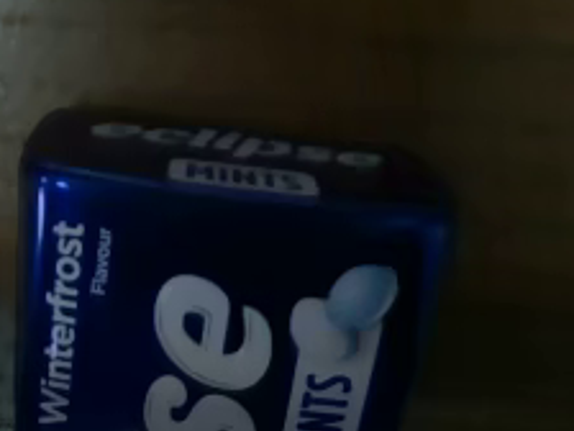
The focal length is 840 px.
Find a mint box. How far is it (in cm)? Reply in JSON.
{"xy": [219, 427], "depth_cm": 7.9}
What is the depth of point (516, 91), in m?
0.09
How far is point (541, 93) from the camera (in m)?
0.09
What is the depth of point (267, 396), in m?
0.08
